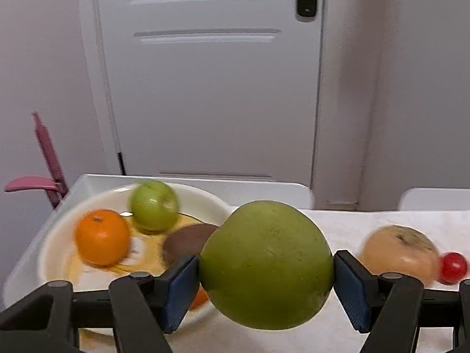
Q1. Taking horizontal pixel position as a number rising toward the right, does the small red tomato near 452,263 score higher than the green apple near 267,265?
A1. yes

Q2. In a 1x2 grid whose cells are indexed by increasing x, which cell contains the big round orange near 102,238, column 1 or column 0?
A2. column 0

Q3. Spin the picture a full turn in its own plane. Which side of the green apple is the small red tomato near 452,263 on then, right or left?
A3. right

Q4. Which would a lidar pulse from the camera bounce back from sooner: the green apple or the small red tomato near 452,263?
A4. the green apple

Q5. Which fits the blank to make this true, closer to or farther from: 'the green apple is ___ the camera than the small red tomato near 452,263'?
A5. closer to

